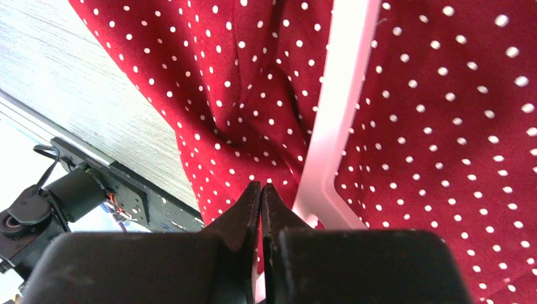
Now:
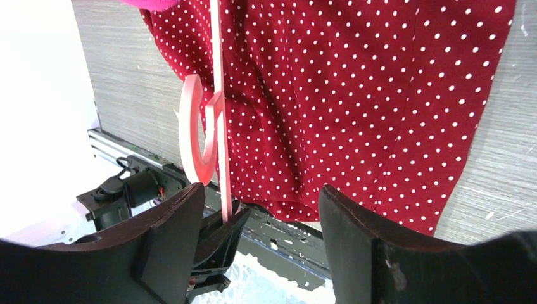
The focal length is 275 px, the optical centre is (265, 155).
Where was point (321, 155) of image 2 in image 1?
hidden
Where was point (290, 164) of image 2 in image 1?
hidden
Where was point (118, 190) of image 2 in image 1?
[43, 217]
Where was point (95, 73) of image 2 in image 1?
out of view
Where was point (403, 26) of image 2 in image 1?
out of view
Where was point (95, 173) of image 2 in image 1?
[5, 141]
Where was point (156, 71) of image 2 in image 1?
[83, 34]
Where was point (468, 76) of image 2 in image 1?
out of view
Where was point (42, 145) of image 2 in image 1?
out of view
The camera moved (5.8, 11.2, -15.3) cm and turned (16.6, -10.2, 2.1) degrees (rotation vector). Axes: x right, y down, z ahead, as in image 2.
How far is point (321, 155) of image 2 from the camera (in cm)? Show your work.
Match in image 1: hidden, so can't triangulate
Depth ≈ 28.9 cm
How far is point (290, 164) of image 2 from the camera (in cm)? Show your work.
Match in image 1: hidden, so can't triangulate
Depth ≈ 32.7 cm
